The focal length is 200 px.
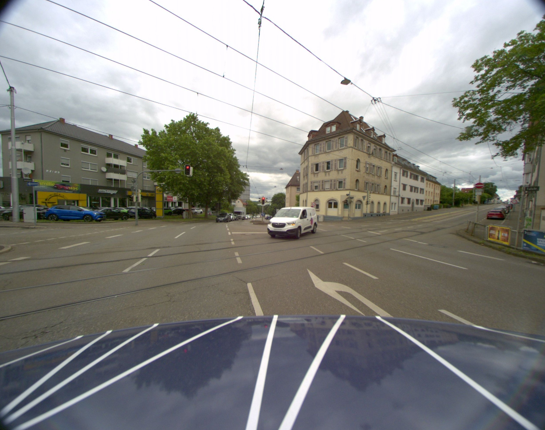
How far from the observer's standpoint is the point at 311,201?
3455 cm

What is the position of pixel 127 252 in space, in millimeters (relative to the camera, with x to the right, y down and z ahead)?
(-5651, 1449, 7899)

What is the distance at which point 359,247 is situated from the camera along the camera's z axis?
9546mm

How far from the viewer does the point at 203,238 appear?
11741 mm

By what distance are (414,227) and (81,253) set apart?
2400 centimetres

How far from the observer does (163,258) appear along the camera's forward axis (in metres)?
7.10

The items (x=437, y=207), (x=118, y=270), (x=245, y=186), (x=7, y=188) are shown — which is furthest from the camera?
(x=437, y=207)

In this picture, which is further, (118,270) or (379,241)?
(379,241)

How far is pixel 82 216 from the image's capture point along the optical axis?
19724 mm

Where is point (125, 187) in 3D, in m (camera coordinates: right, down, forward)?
(-30.06, -5.61, 41.45)

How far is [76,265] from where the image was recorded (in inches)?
240

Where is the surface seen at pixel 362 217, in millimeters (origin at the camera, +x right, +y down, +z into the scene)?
(14303, 408, 31259)

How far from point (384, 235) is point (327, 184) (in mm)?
19231

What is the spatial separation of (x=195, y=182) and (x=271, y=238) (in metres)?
23.3

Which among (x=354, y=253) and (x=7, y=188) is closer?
(x=354, y=253)

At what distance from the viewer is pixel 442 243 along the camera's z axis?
11155 millimetres

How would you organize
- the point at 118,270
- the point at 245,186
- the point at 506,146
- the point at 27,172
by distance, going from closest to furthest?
the point at 118,270, the point at 506,146, the point at 27,172, the point at 245,186

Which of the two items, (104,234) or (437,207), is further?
(437,207)

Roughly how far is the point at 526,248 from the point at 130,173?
55100 mm

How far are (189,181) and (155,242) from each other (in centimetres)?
2223

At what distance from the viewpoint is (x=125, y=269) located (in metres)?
5.80

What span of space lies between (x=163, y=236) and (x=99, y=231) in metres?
7.22

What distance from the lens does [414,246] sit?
10.2 metres
